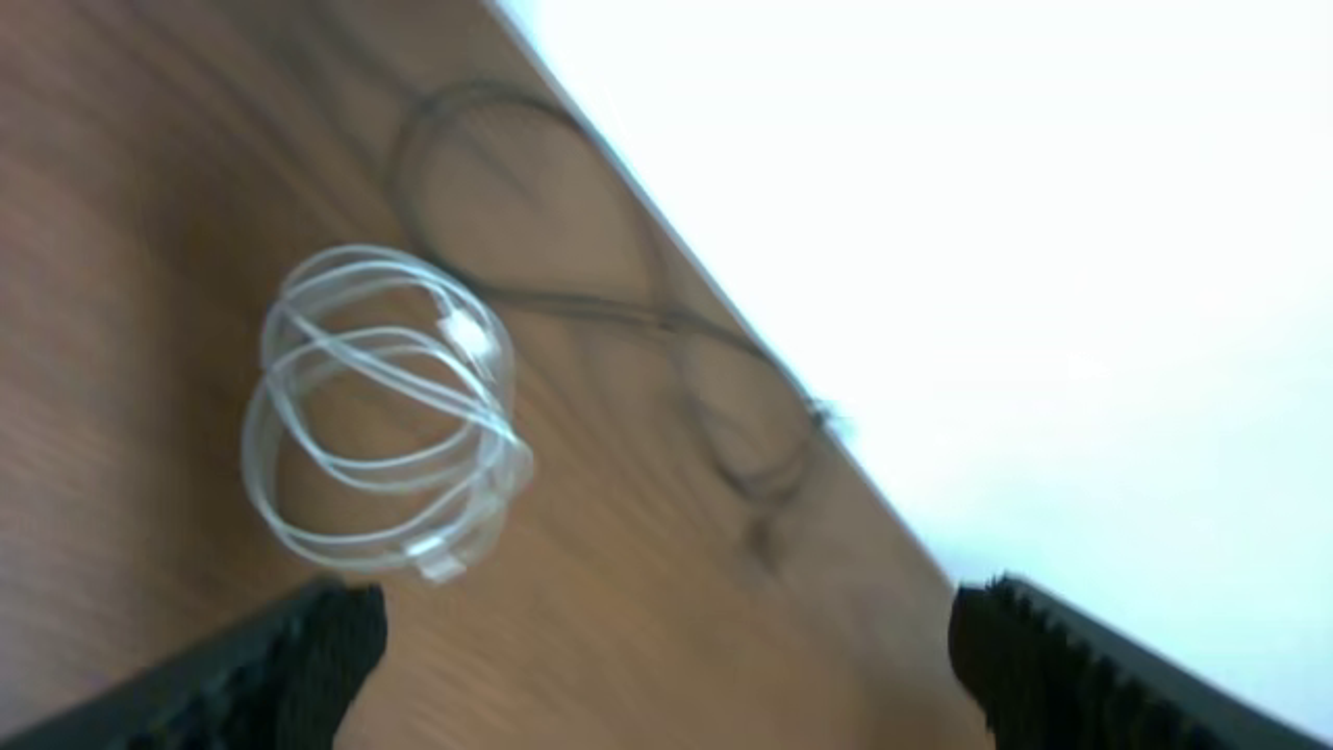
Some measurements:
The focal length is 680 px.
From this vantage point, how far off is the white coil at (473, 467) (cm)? 34.9cm
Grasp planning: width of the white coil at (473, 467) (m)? 0.127m
